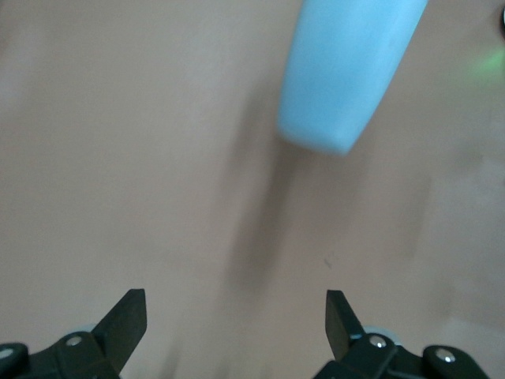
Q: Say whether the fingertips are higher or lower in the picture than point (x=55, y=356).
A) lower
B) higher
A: B) higher
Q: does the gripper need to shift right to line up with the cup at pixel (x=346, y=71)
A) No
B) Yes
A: B) Yes
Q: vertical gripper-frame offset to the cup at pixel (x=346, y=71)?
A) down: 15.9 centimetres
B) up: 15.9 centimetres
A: B) up: 15.9 centimetres
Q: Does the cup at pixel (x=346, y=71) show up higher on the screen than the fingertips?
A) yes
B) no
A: A) yes
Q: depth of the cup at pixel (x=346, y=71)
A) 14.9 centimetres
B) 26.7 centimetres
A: B) 26.7 centimetres
